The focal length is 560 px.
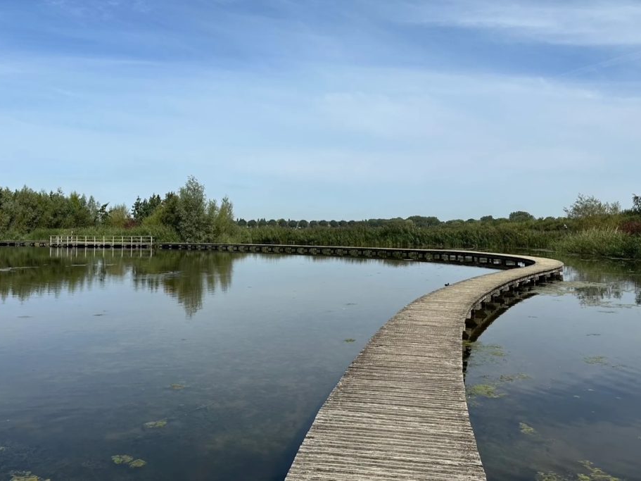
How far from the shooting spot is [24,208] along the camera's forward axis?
5397cm

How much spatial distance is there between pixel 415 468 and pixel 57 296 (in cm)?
1382

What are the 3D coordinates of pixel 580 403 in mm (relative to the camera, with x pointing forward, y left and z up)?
(6836, -3128, -1968)

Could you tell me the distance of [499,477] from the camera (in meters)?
4.96

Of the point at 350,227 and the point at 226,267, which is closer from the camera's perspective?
the point at 226,267

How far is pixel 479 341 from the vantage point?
10513 millimetres

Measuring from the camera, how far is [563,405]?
677 cm

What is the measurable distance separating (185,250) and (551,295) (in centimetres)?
3099

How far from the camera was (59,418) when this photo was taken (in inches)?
243

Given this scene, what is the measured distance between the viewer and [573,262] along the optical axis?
28238mm

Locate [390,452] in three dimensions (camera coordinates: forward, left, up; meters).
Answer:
(4.49, -0.55, -1.69)

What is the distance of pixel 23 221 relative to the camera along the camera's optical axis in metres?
53.8

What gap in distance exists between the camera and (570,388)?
7.43 m

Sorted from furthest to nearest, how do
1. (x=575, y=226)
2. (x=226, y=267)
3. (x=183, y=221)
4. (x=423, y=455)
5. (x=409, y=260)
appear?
(x=183, y=221), (x=575, y=226), (x=409, y=260), (x=226, y=267), (x=423, y=455)

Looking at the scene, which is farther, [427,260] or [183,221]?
[183,221]

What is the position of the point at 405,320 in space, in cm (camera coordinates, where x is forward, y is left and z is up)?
(990, -150, -140)

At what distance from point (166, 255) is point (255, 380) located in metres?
29.5

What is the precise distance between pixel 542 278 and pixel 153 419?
16.6 m

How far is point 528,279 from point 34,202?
51.2m

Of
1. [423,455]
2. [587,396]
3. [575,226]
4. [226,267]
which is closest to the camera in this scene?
[423,455]

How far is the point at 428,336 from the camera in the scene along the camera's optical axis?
27.9ft

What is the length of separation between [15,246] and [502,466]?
4671cm

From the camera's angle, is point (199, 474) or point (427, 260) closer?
point (199, 474)
